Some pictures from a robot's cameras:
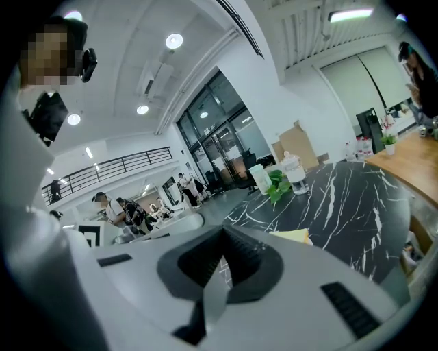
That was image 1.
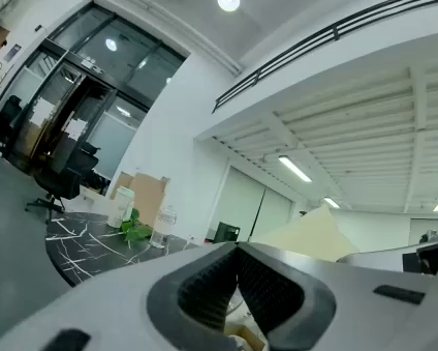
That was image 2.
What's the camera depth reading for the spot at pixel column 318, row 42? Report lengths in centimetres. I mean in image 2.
158
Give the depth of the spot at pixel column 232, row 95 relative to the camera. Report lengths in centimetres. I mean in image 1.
311
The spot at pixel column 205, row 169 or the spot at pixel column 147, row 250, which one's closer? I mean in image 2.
spot at pixel column 147, row 250
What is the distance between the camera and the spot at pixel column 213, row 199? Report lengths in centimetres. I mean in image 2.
384
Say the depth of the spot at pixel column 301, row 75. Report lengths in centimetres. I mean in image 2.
132
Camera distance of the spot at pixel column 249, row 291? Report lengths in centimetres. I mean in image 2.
9
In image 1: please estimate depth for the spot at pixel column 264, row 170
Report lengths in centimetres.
59
